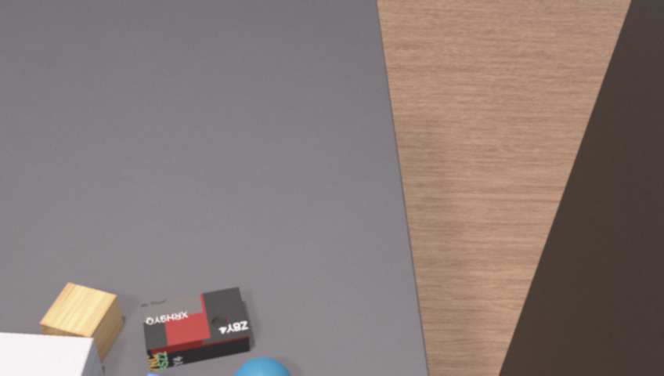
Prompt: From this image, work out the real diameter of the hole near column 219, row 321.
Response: 1cm

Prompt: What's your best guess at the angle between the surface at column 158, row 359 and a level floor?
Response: 90°

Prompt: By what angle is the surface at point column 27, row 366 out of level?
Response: 0°

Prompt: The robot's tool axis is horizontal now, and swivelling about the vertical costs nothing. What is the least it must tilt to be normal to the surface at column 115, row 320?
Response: 0°

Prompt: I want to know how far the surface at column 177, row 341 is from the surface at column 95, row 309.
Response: 6cm

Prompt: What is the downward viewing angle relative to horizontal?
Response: 43°

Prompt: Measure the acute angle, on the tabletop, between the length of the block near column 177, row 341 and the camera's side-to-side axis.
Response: 15°

